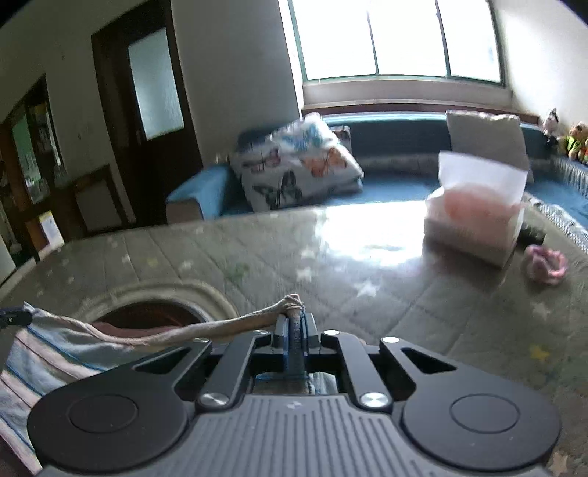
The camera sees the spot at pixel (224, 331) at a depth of 20cm.
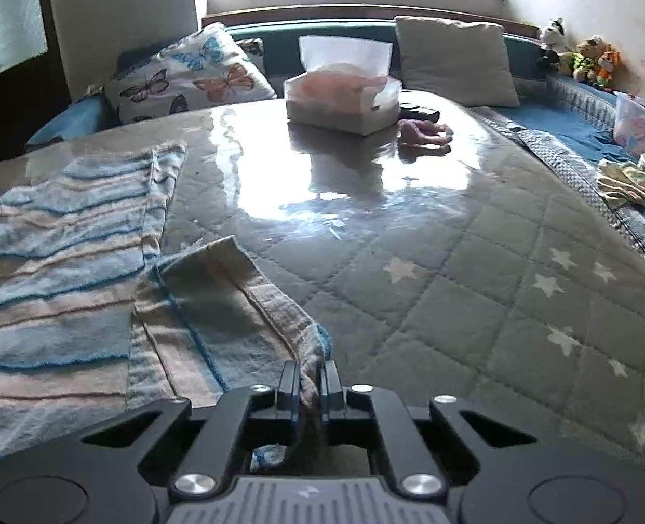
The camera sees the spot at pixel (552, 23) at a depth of 168cm.
